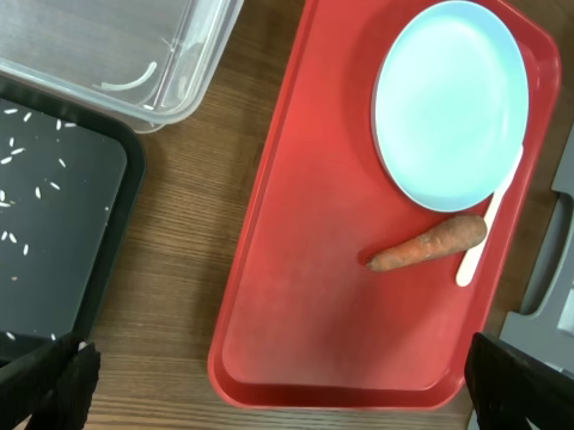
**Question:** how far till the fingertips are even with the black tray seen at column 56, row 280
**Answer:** 143 mm.

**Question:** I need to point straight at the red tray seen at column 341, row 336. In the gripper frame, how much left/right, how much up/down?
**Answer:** The in-plane displacement from the gripper axis to the red tray seen at column 341, row 336 amounts to 56 mm to the right and 187 mm down.

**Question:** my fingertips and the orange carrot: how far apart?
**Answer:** The orange carrot is 307 mm away.

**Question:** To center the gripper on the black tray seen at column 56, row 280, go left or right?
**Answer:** Left for the black tray seen at column 56, row 280.

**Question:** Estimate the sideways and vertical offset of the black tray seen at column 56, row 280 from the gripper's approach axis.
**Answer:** You'd move 151 mm to the left and 80 mm down.

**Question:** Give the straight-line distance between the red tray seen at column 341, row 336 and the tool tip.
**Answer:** The red tray seen at column 341, row 336 is 283 mm away.

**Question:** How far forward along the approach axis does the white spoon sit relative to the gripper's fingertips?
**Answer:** About 267 mm, forward only.

